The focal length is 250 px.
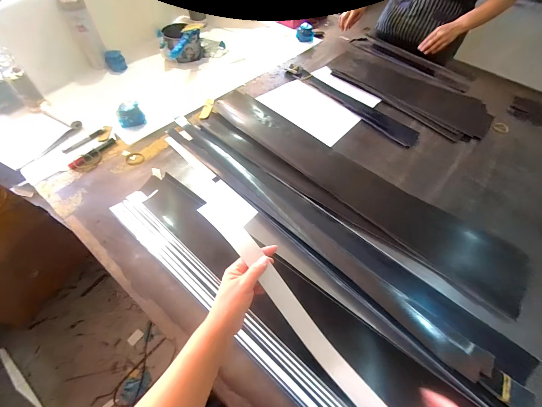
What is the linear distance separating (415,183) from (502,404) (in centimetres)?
49.0

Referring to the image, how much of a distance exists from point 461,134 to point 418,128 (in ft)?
0.414

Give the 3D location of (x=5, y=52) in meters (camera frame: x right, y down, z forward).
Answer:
(-0.745, -0.425, 0.708)

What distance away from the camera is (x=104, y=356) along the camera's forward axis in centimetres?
120.6

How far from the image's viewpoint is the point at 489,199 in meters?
0.663

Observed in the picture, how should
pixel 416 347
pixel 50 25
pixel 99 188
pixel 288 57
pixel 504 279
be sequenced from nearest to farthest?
pixel 416 347
pixel 504 279
pixel 99 188
pixel 50 25
pixel 288 57

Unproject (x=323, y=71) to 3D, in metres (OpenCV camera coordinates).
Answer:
(0.200, -0.506, 0.966)

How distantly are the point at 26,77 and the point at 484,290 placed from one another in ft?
4.464

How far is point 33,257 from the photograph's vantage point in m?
1.099

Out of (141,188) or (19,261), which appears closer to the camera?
(141,188)

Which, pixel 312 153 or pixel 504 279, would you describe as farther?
pixel 312 153

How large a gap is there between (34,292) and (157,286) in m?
0.980

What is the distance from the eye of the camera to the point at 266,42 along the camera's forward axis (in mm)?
1074

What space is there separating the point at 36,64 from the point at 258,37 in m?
0.790

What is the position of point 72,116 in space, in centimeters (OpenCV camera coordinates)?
(-62.2, -27.2, 79.0)

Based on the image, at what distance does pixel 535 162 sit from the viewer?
2.438 feet

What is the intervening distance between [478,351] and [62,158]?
108.1cm

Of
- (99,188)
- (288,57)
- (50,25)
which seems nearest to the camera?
(99,188)

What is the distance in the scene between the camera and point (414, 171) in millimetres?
734

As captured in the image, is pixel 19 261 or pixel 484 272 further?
pixel 19 261

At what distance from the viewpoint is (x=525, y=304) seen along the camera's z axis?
52.6cm

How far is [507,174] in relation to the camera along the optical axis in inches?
28.06

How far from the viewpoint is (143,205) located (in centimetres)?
61.8
